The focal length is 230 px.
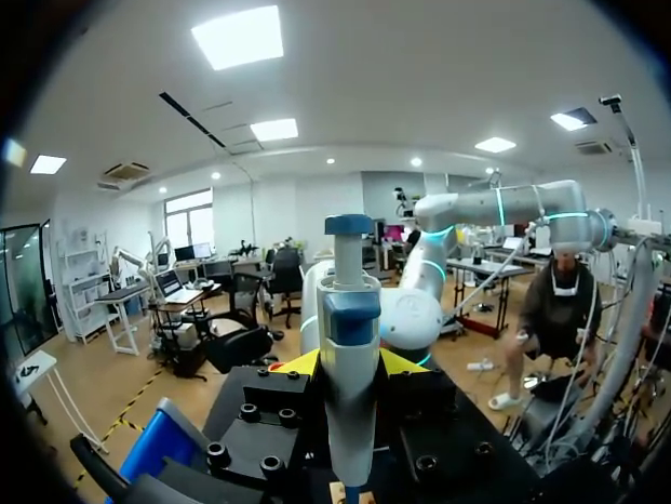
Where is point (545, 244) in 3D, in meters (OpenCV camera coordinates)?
(3.561, -0.191, 2.700)

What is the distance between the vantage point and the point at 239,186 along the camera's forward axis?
505.8 cm

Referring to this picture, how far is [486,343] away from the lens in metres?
1.816

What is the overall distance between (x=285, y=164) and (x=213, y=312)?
305.2 centimetres

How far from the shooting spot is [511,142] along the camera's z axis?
110.73 inches

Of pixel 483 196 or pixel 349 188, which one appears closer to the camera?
pixel 483 196

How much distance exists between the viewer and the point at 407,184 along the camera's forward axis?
5.514 m

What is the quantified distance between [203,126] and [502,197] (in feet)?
9.799

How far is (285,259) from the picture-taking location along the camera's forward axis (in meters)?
3.256

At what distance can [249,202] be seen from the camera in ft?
16.766

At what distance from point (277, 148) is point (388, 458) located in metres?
3.951

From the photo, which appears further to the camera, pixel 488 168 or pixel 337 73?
pixel 488 168

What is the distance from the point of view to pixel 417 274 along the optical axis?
0.466 meters

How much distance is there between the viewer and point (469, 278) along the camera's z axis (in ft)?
13.103

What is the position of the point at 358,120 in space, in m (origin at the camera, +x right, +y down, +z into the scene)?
(0.284, -1.800, 2.760)

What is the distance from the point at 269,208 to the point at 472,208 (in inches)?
201.01

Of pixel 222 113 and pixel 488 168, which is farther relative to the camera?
pixel 488 168
